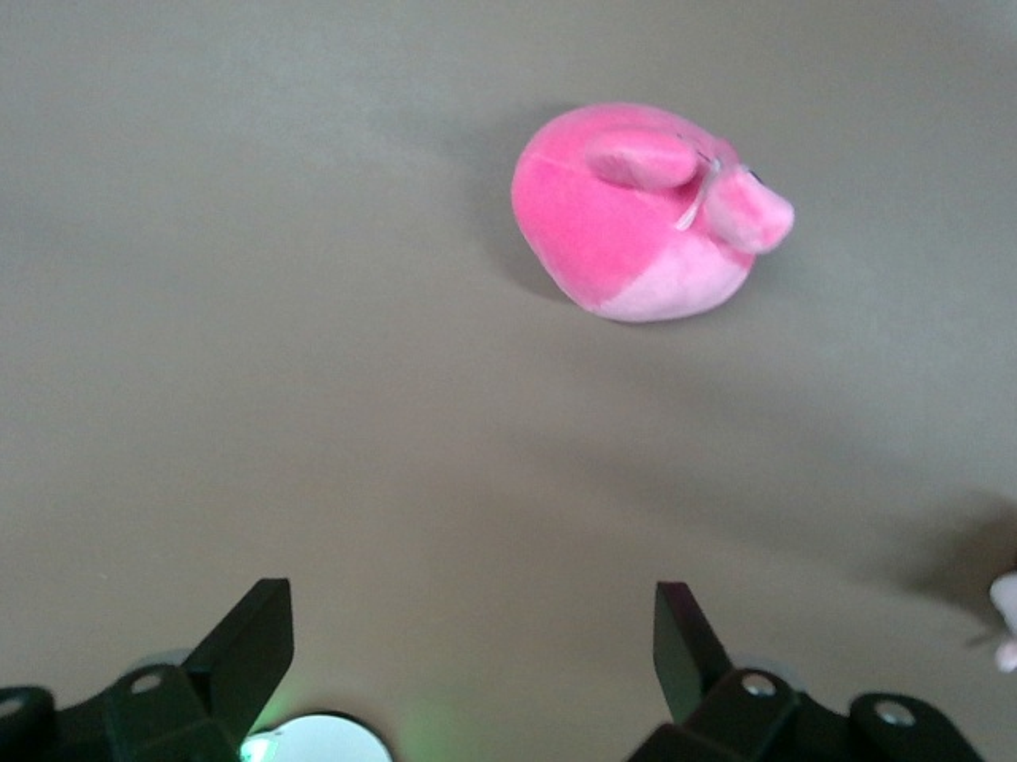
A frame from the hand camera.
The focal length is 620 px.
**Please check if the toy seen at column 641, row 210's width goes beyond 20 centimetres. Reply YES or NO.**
NO

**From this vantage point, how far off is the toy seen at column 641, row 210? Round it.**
37 centimetres

